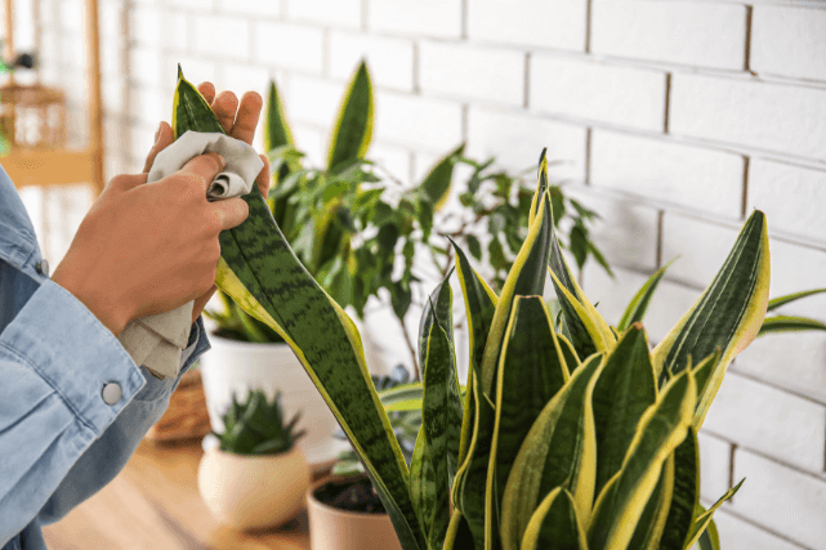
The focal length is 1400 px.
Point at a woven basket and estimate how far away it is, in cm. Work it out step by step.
Pixel: (183, 412)
Opposite edges: (166, 442), (201, 375)
Size in pixels = √((201 − 166)² + (442 − 375)²) = 76 px
Actual size ≈ 8.2 cm
Distance from the camera = focal length × actual size / size in pixels = 1400 × 8.2 / 76 = 151.1 cm
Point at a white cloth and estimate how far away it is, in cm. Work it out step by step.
Pixel: (230, 183)
Opposite edges: (150, 369), (222, 134)
Size in pixels = √((222 − 150)² + (369 − 134)²) = 246 px
Actual size ≈ 14.5 cm
Distance from the camera = focal length × actual size / size in pixels = 1400 × 14.5 / 246 = 82.5 cm
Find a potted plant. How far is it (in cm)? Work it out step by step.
Pixel: (329, 253)
Opposite edges: (220, 426), (367, 71)
Size in pixels = √((367 − 220)² + (426 − 71)²) = 384 px
Actual size ≈ 37.3 cm
Distance from the camera = focal length × actual size / size in pixels = 1400 × 37.3 / 384 = 136.0 cm
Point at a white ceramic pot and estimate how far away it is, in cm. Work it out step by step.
Pixel: (269, 379)
Opposite edges: (209, 350), (347, 443)
Size in pixels = √((347 − 209)² + (443 − 350)²) = 166 px
Actual size ≈ 17.1 cm
Distance from the camera = focal length × actual size / size in pixels = 1400 × 17.1 / 166 = 144.2 cm
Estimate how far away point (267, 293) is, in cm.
79.7
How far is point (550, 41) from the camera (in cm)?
123.0
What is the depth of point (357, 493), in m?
1.171
